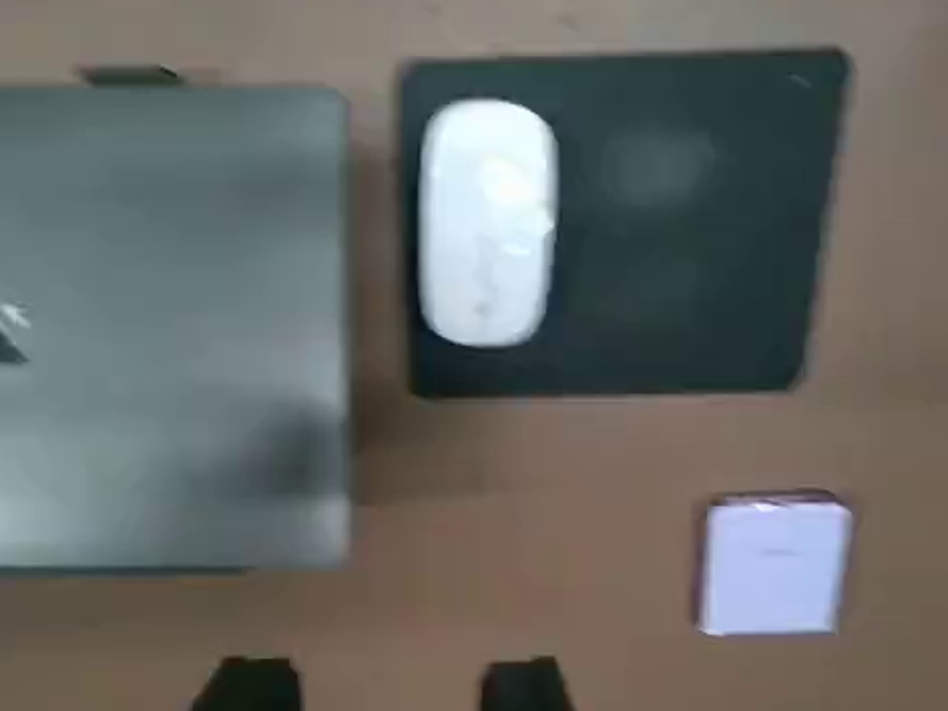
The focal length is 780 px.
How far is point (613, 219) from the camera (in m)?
0.376
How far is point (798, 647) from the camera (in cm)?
47.4
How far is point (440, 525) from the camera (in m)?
0.446
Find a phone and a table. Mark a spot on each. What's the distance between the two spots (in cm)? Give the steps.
Phone: at (770, 563), depth ~ 43.4 cm
Table: at (553, 503), depth ~ 43.8 cm
Offset in the image plane ~ 12.6 cm
Depth offset = 43.8 - 43.4 = 0.4 cm
Straight-line distance = sqrt(offset in the image plane**2 + depth offset**2) = sqrt(12.6**2 + 0.4**2) = 12.6 cm
